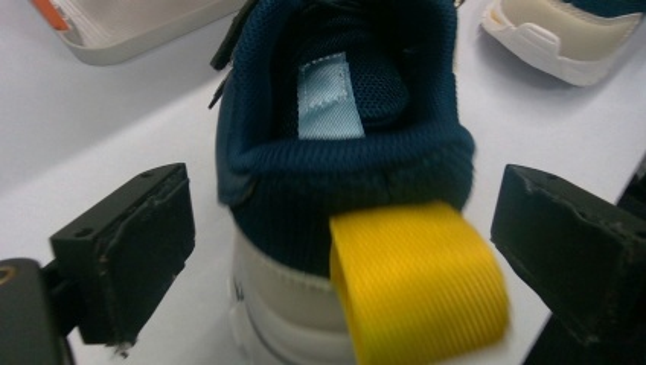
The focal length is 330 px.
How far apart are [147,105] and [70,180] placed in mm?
55

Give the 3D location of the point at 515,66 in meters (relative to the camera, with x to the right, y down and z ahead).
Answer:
(0.134, -0.081, 0.228)

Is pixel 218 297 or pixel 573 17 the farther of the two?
pixel 573 17

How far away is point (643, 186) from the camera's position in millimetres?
189

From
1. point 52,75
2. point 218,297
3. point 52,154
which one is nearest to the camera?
point 218,297

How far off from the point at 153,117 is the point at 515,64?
0.238 m

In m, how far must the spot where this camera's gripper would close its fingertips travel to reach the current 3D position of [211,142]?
0.098

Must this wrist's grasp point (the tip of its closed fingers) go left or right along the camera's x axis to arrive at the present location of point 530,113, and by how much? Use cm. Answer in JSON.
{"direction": "right", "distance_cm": 12.7}

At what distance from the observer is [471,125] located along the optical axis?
200 mm

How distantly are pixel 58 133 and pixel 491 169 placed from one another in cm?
23.6

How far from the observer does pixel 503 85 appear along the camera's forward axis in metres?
0.218

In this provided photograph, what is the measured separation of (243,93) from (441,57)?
53 mm

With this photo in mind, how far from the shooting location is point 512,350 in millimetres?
138

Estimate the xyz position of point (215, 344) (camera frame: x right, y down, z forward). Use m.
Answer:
(-0.043, 0.065, 0.133)

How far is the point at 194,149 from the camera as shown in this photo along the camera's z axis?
0.176 m

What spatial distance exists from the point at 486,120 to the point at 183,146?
0.584 feet

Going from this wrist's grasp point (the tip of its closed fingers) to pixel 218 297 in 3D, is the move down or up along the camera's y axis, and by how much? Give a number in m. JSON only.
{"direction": "down", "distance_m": 0.054}

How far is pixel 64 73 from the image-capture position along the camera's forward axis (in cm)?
19.5

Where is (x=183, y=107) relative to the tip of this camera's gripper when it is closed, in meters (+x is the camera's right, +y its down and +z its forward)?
(-0.085, -0.039, 0.081)

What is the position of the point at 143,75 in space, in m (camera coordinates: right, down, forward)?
(-0.108, -0.065, 0.199)

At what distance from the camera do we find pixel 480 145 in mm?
193

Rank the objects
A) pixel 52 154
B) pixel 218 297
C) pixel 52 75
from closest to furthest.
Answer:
pixel 218 297
pixel 52 154
pixel 52 75

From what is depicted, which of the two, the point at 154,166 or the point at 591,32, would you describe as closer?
the point at 154,166

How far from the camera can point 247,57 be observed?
80 millimetres

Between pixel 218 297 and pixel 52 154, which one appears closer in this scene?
pixel 218 297

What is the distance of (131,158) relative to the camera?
0.559 feet

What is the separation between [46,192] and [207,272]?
9.0cm
